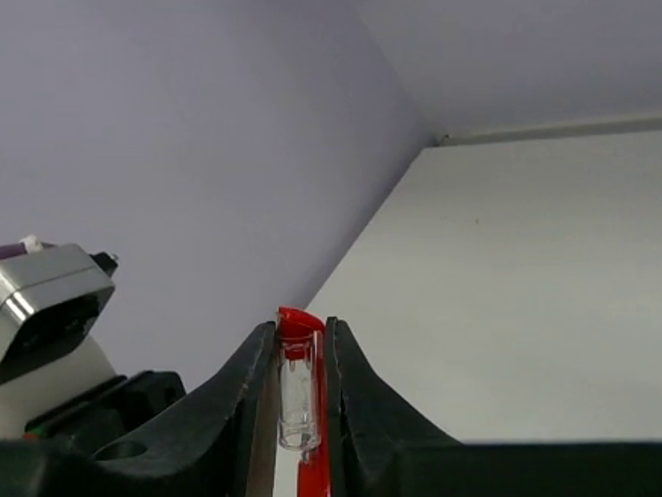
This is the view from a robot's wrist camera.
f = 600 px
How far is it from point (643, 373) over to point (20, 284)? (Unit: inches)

16.6 in

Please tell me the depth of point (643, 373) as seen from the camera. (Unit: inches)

17.3 in

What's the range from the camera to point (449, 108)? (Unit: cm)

83.0 cm

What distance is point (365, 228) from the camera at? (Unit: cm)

82.9 cm

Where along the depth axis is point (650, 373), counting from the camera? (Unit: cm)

43.7 cm

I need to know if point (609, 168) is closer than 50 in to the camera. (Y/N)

Y

